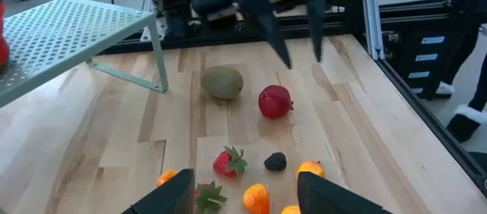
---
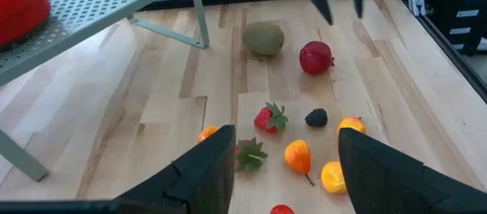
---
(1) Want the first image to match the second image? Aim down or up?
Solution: Down.
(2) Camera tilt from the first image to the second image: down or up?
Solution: Down.
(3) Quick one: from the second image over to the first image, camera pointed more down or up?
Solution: Up.
